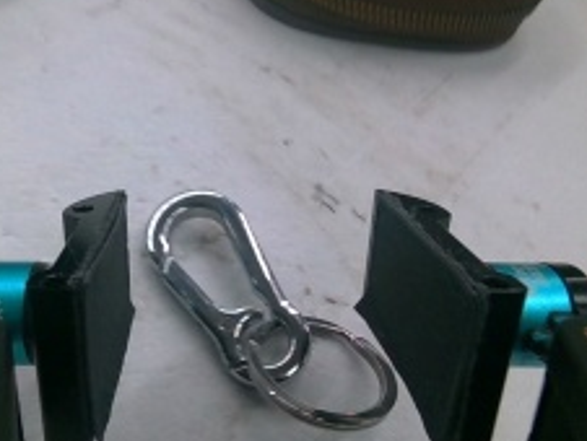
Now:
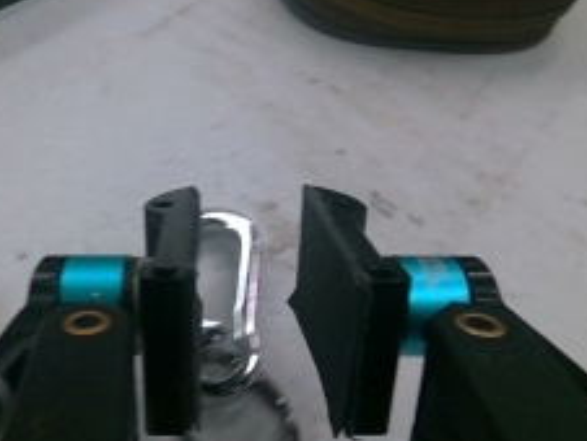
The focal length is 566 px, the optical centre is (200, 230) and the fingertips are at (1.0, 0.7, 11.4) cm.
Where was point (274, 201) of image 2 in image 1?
[211, 187]
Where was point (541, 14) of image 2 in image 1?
[503, 14]
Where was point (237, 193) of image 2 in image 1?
[173, 179]
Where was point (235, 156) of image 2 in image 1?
[175, 141]
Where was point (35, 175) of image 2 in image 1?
out of view
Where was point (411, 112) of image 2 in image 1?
[365, 106]
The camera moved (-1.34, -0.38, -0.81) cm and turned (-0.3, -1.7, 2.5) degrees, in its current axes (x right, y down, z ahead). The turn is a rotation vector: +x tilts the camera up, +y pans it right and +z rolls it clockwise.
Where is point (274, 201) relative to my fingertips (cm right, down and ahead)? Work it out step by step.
Same point in image 1: (211, 187)
Lens distortion: small
Without the rotation = (211, 187) rotated by (0.3, 1.7, -2.5) degrees = (226, 183)
Disparity in x = 226 - 274 = -48 px
Pixels from centre = 226 - 200 = 26 px
Depth = (focal length · move right - pixels from centre · move ahead) / disparity = (566 · (-1.34) - 26 · (-0.81)) / (-48) = (-758.44 - (-21.06)) / (-48) = -737.38 / (-48) = 15.4 cm
Right of the camera = (x - centre x) · depth / focal length = (274 - 200) · 15.4 / 566 = 2.0 cm
Down from the camera = (y - centre y) · depth / focal length = (201 - 230) · 15.4 / 566 = -0.8 cm
Offset = (right, down, depth) - fingertips = (2.0, -0.8, 15.4) - (1.0, 0.7, 11.4) = (1.0, -1.5, 4.0) cm
Between the fingers? no
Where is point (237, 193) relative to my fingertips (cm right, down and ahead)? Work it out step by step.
Same point in image 1: (173, 179)
Lens distortion: small
Without the rotation = (173, 179) rotated by (0.3, 1.7, -2.5) degrees = (188, 177)
Disparity in x = 188 - 237 = -49 px
Pixels from centre = 188 - 200 = -12 px
Depth = (focal length · move right - pixels from centre · move ahead) / disparity = (566 · (-1.34) - (-12) · (-0.81)) / (-49) = (-758.44 - 9.72) / (-49) = -768.16 / (-49) = 15.7 cm
Right of the camera = (x - centre x) · depth / focal length = (237 - 200) · 15.7 / 566 = 1.0 cm
Down from the camera = (y - centre y) · depth / focal length = (193 - 230) · 15.7 / 566 = -1.0 cm
Offset = (right, down, depth) - fingertips = (1.0, -1.0, 15.7) - (1.0, 0.7, 11.4) = (0.0, -1.7, 4.3) cm
Between the fingers? no
